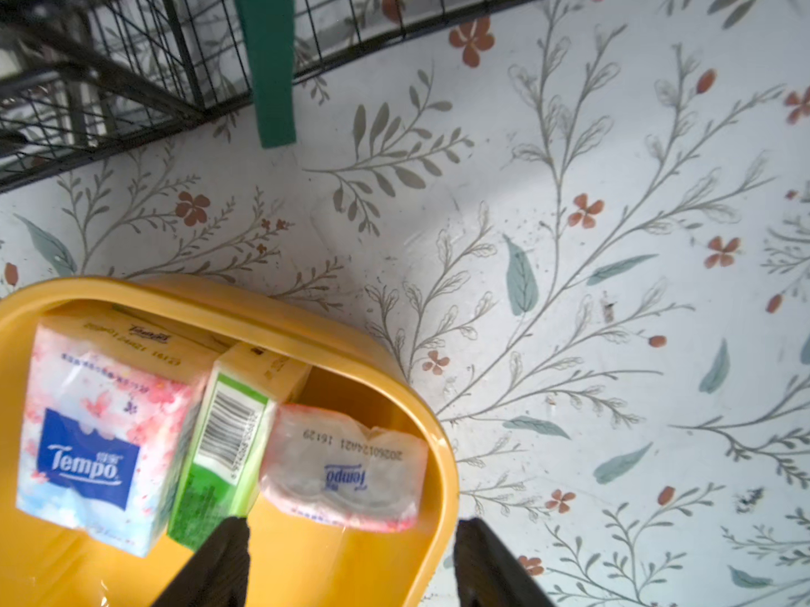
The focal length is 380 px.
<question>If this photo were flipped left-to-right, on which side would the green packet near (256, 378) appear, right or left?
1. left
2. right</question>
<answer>2</answer>
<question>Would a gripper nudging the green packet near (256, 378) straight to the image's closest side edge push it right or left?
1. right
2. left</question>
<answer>2</answer>
